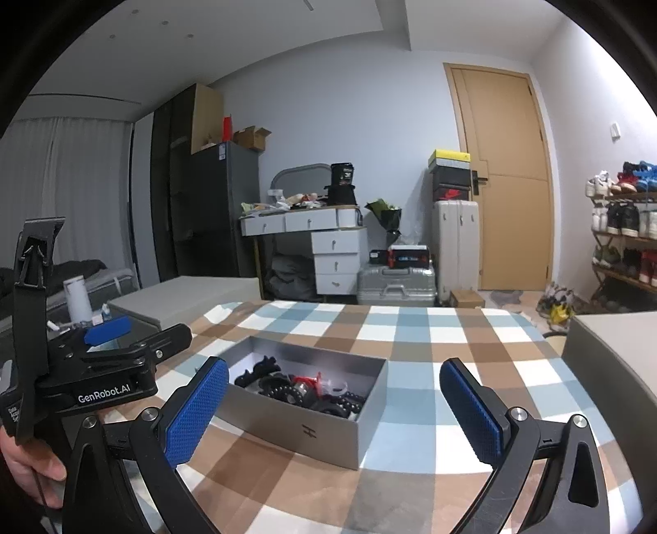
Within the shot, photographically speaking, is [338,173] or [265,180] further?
[265,180]

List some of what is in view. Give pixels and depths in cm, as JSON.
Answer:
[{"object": "grey drawer cabinet", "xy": [184, 296], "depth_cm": 58.9}, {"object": "grey open box", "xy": [312, 427], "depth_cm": 17.7}, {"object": "checked tablecloth", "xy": [431, 337], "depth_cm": 40.8}]

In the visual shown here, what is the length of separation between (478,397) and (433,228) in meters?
1.875

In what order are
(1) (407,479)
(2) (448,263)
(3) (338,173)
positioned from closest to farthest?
(1) (407,479) → (2) (448,263) → (3) (338,173)

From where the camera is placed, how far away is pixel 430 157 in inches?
70.93

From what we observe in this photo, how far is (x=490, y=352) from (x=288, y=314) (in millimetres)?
419

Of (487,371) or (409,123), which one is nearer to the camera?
(487,371)

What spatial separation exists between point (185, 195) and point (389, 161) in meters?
1.901

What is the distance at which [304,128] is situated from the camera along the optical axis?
6.621ft

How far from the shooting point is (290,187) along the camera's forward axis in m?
2.140

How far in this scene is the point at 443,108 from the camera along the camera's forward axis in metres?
1.640

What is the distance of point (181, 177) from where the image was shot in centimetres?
202.4

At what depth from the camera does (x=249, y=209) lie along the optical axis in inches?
80.10

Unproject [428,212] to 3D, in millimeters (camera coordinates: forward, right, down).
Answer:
(1942, 765, -607)

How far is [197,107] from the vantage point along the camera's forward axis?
1.808m

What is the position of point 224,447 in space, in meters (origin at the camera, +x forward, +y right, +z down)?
(0.197, -0.111, 0.161)

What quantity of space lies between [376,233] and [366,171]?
54.2 centimetres

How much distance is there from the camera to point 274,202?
2023mm
